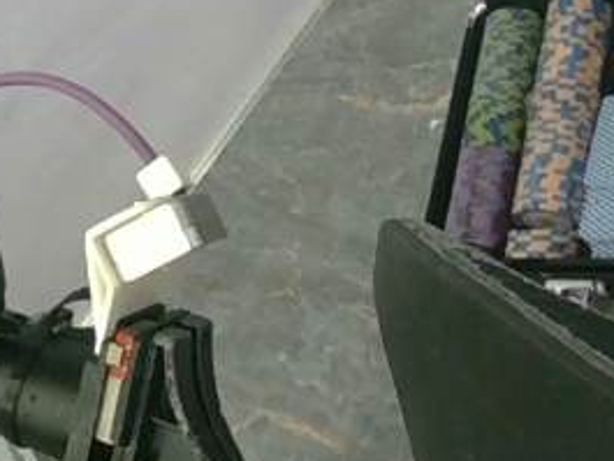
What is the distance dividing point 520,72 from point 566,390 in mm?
601

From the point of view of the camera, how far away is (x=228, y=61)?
37.21 inches

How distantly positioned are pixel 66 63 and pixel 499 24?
37.1 centimetres

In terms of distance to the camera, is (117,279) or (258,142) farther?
(258,142)

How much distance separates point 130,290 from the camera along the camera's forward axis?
16.52 inches

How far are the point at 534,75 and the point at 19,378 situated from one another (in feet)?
1.302

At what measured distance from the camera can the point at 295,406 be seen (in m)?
0.723

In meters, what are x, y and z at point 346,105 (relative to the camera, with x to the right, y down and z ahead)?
(0.029, -0.101, 0.821)

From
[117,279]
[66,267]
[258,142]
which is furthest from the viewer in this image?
[66,267]

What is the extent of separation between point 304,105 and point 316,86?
1.9 centimetres

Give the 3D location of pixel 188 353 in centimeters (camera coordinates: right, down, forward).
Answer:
(-5.2, 5.3, 44.1)

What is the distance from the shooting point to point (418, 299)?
141 millimetres

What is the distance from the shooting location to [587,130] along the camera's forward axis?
25.14 inches

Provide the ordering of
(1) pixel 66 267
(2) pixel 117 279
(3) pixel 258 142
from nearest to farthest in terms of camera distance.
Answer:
(2) pixel 117 279 < (3) pixel 258 142 < (1) pixel 66 267

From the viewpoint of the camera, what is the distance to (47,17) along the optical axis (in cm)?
82.8

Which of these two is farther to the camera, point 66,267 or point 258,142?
point 66,267

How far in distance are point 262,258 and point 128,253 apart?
0.393 metres

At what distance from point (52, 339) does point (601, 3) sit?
0.416 m

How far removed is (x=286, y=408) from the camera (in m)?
0.727

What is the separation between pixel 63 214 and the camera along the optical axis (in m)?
0.921

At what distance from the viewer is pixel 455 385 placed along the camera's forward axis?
0.419ft

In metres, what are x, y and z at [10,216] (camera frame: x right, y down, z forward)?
(-0.271, -0.011, 0.893)
